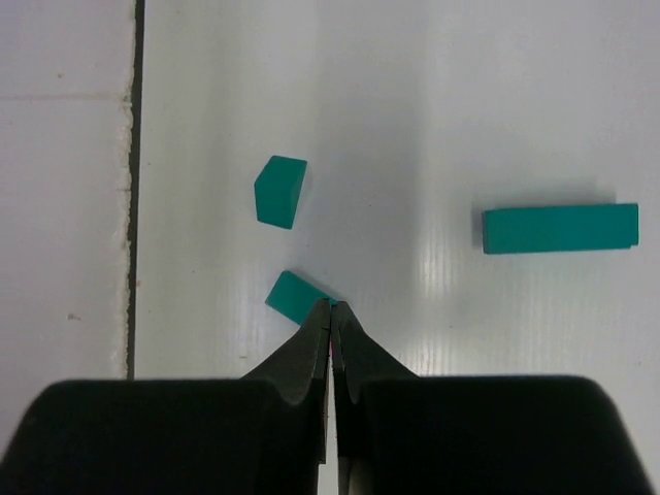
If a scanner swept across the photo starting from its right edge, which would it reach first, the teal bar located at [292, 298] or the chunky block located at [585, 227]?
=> the chunky block
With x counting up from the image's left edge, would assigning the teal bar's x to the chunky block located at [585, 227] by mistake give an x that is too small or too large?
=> too small
